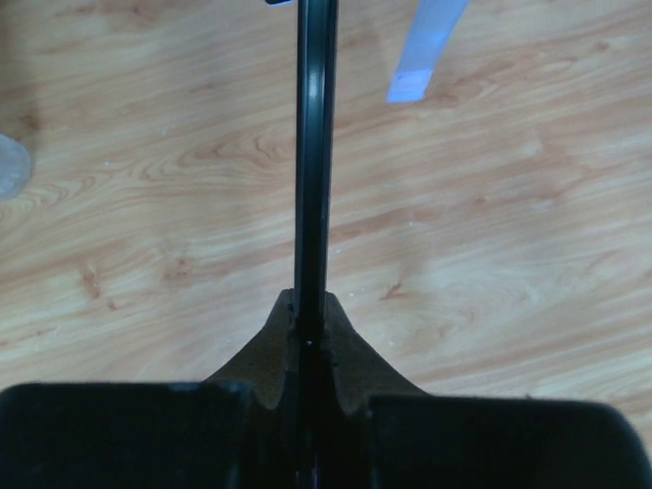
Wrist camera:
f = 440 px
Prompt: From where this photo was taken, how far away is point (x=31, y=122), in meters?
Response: 0.438

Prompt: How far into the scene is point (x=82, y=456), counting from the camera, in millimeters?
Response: 31

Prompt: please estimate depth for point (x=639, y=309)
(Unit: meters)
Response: 0.370

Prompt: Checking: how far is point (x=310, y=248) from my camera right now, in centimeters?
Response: 9.2

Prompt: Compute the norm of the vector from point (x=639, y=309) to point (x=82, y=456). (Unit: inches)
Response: 17.4

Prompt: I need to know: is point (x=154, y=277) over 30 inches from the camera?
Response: No

